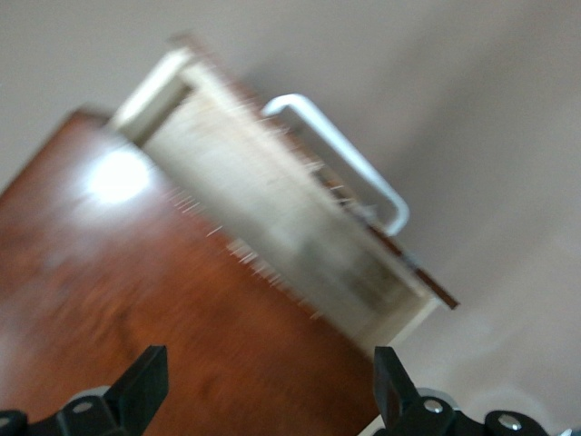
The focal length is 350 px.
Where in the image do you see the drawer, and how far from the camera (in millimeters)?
[272, 209], 337 millimeters

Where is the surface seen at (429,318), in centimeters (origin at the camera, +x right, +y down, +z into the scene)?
(20.8, 14.7, 53.4)

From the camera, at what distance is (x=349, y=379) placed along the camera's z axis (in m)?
0.304

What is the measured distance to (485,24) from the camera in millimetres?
453

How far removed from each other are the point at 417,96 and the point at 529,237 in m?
0.275

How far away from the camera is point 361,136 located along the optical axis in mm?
467

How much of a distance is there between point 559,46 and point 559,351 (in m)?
0.468

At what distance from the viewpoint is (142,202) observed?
25.2 centimetres

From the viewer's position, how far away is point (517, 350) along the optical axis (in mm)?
564

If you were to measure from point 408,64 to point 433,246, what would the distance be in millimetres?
252

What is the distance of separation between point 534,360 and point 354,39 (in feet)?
1.876

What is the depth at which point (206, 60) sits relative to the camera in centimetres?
25.7

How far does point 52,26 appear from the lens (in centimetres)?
40.1

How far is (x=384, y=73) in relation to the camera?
0.452 m

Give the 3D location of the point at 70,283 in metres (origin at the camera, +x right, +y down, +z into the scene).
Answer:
(-0.164, 0.045, 0.257)

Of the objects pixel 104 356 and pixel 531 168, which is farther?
pixel 531 168

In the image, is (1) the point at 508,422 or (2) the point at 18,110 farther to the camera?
(2) the point at 18,110

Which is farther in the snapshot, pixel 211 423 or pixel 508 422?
pixel 211 423
